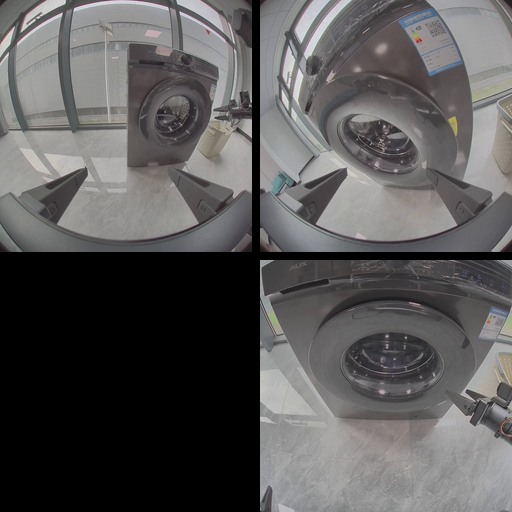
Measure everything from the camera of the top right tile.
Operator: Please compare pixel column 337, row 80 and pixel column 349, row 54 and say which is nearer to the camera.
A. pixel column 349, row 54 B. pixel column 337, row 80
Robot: A
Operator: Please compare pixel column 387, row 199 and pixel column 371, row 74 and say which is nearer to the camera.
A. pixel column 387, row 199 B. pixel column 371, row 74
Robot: B
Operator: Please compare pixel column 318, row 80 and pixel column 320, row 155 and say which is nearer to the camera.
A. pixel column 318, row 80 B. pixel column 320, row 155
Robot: A
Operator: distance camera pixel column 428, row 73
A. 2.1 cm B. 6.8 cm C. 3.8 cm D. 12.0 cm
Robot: D
